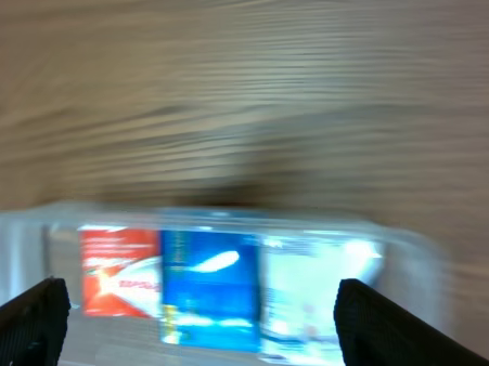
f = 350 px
The lateral offset of the container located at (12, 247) from the gripper fingertips is 19.3 centimeters to the left.
Ignoring sideways offset, the container is ahead of the fingertips along the approach axis by 22.4 centimeters.
